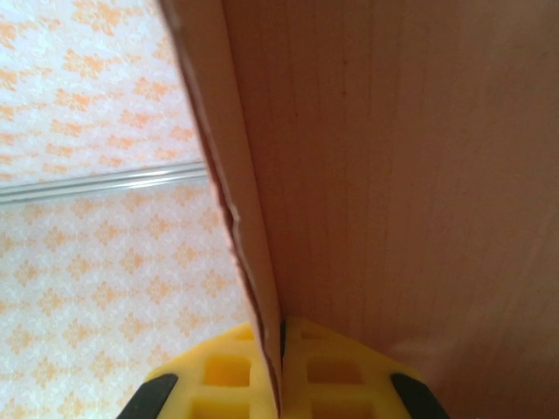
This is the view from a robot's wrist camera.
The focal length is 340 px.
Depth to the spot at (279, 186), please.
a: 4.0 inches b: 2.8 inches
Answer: b
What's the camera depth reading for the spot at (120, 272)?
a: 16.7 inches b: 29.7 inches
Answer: b
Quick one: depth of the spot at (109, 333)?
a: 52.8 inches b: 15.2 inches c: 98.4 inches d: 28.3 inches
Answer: d
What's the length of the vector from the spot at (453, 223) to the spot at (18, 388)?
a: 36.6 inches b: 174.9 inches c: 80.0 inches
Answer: a
